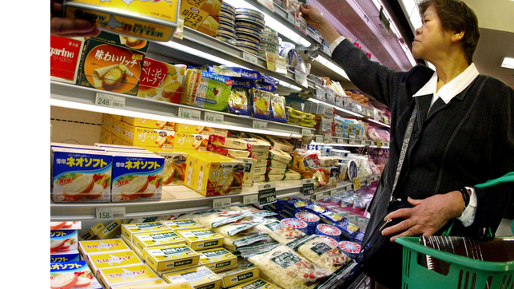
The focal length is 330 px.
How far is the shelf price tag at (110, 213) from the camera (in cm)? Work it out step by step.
Edge pixels: (95, 213), (125, 212)
True size ≈ 11.2 cm
Size in pixels = √((125 - 95)² + (213 - 212)²) = 30 px
Distance = focal length · true size / size in pixels = 330 · 11.2 / 30 = 123.2 cm
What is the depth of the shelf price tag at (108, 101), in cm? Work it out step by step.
Edge pixels: (95, 98), (125, 102)
True size ≈ 10.9 cm
Size in pixels = √((125 - 95)² + (102 - 98)²) = 30 px
Distance = focal length · true size / size in pixels = 330 · 10.9 / 30 = 119.9 cm
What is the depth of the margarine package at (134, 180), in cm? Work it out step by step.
Edge pixels: (111, 177), (163, 177)
True size ≈ 20.8 cm
Size in pixels = 163 - 111 = 52 px
Distance = focal length · true size / size in pixels = 330 · 20.8 / 52 = 132.0 cm
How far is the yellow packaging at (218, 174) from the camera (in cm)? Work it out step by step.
Edge pixels: (185, 174), (244, 174)
True size ≈ 29.9 cm
Size in pixels = 244 - 185 = 59 px
Distance = focal length · true size / size in pixels = 330 · 29.9 / 59 = 167.2 cm
